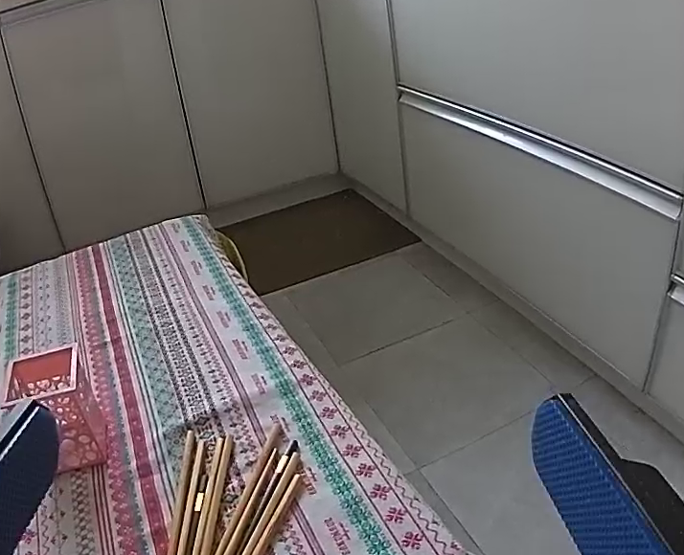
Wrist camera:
- Please report the distance between the lens and point (614, 339).
- Around 859 millimeters
- What's farther from the viewpoint: point (489, 316) or point (134, 408)?
- Point (489, 316)
- Could you estimate how far point (195, 35) is from the camera?
- Around 1359 millimeters
- Measured from the camera, is point (498, 290) farther than point (376, 399)? True or false?
- True
- I'd like the distance from the camera to point (627, 422).
- Around 888 millimeters
